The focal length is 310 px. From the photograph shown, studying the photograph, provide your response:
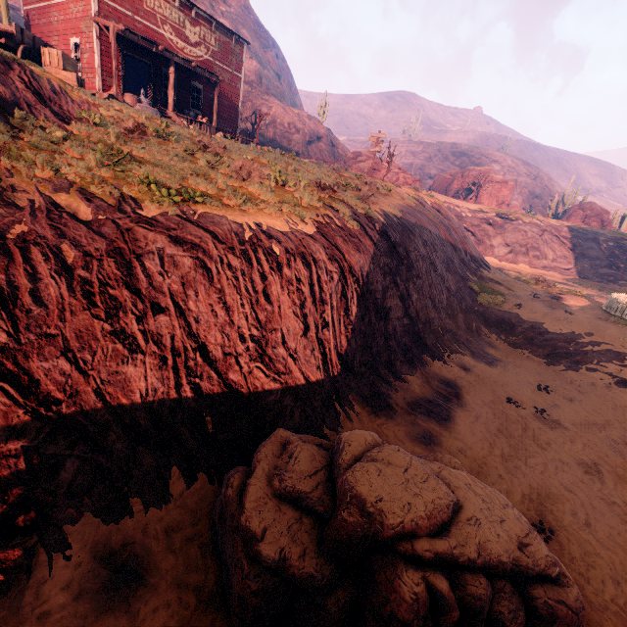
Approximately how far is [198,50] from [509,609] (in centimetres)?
2778

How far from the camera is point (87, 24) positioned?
1567 cm

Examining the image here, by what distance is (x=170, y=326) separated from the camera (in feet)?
20.8

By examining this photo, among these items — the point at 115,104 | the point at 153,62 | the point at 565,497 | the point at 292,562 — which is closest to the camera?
the point at 292,562

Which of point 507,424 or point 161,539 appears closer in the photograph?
point 161,539

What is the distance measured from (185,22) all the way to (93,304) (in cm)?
2193

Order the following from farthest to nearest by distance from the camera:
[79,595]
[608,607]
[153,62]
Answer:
[153,62] > [608,607] > [79,595]

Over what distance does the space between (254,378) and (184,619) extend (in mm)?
3946

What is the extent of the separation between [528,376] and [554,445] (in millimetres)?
4675

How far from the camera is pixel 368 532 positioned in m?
4.00

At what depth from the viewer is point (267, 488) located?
4.63 m

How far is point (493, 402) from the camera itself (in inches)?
429

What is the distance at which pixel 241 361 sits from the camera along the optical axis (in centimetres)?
706

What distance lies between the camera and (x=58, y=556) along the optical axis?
442 cm

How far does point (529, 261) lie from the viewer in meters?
32.3

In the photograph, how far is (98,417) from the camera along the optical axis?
546cm

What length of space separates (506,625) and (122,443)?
20.7 feet

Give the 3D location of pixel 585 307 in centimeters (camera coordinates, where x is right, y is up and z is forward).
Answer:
(1680, 39, 1938)

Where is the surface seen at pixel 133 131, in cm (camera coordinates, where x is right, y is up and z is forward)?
(-609, 615, 1062)

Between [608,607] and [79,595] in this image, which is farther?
[608,607]

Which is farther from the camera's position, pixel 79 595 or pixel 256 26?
pixel 256 26

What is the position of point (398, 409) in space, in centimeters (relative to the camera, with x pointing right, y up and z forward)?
(253, -288, 936)

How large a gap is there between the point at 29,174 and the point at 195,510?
7456mm
